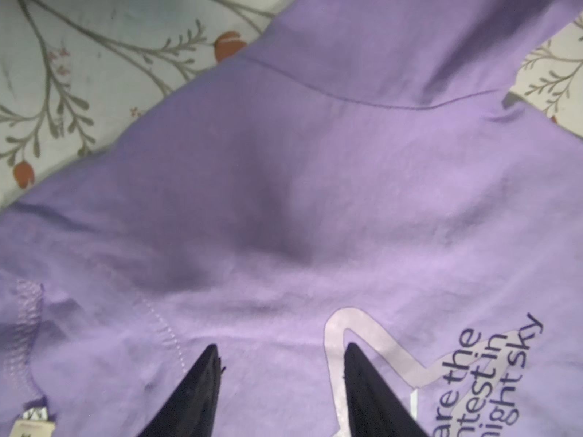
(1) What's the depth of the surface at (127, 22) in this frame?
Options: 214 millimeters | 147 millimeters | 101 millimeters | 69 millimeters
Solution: 101 millimeters
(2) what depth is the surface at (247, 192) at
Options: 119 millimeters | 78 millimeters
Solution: 119 millimeters
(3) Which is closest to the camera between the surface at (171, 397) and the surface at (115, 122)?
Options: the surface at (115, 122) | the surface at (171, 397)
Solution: the surface at (171, 397)
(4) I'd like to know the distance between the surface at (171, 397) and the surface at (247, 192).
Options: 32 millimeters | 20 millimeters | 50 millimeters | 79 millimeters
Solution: 79 millimeters
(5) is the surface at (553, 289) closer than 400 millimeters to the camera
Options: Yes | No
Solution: Yes
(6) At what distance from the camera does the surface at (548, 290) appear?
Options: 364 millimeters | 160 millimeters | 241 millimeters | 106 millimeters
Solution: 160 millimeters
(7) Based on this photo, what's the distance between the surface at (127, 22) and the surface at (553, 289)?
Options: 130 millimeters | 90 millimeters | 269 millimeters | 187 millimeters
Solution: 269 millimeters
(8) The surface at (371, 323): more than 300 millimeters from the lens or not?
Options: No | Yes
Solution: No
